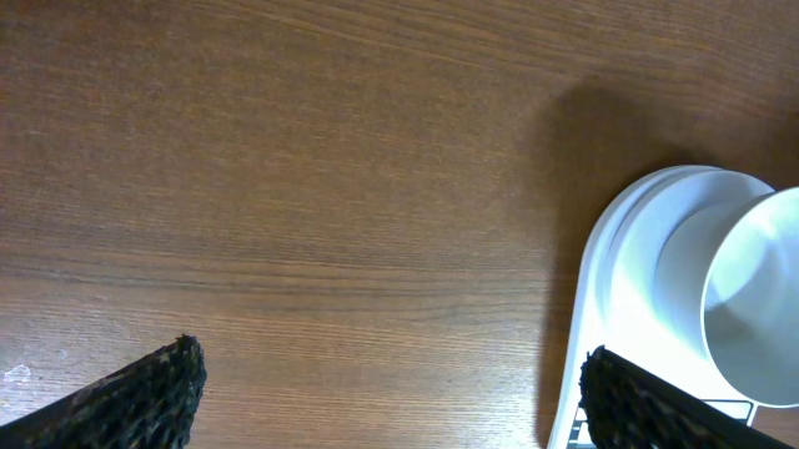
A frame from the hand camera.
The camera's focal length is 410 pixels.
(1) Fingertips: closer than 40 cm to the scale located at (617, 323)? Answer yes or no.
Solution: yes
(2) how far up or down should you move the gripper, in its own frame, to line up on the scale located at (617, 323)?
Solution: 9.8 cm down
